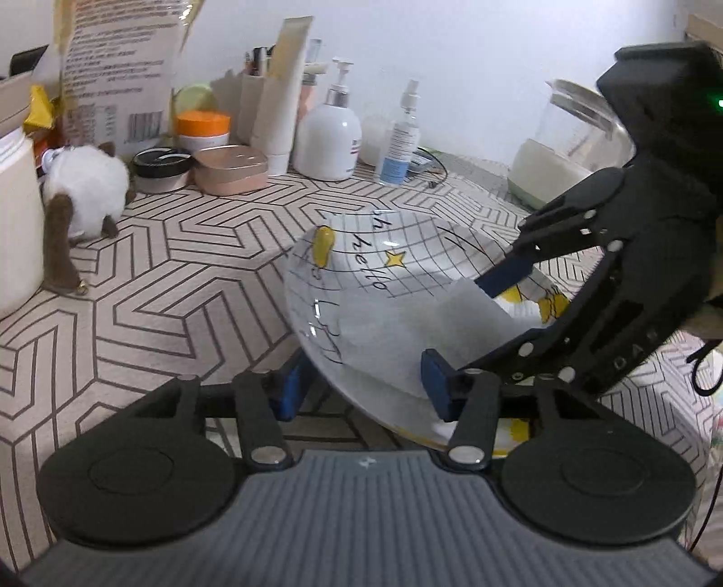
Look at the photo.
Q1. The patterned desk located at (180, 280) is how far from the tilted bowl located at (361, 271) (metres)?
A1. I'd say 0.122 metres.

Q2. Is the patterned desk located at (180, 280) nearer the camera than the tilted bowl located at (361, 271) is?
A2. Yes.

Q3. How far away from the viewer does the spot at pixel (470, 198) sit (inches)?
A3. The camera is 18.1 inches from the spot at pixel (470, 198).

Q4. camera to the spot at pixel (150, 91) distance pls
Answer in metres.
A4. About 0.243 metres from the camera.

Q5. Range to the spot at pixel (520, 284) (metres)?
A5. It's roughly 0.236 metres from the lens.

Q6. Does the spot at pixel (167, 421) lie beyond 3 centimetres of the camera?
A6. Yes.

